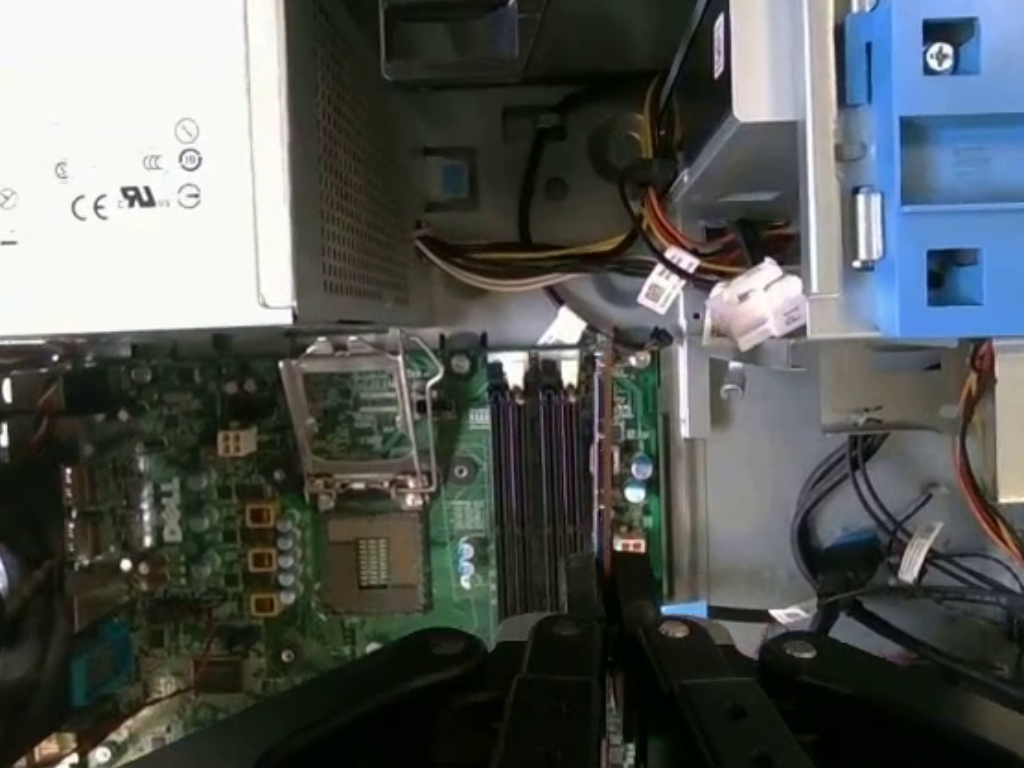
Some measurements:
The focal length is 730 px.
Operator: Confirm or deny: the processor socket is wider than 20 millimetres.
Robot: yes
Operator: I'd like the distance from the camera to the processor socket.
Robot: 297 millimetres
